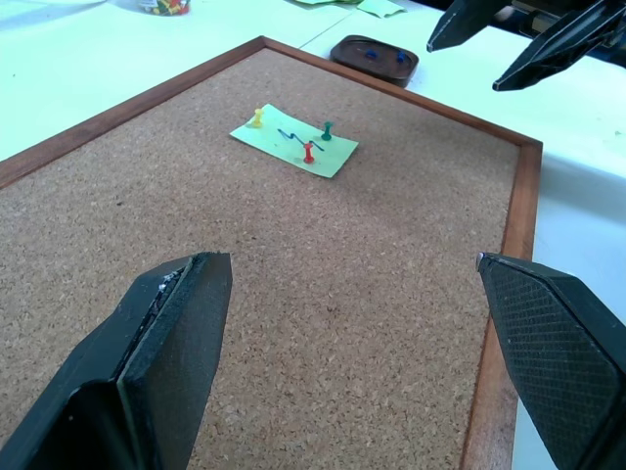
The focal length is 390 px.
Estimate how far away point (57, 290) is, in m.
0.172
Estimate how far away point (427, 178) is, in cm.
27.7
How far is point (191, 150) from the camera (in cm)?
25.7
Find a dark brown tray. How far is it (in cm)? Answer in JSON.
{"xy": [381, 74], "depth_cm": 38.9}
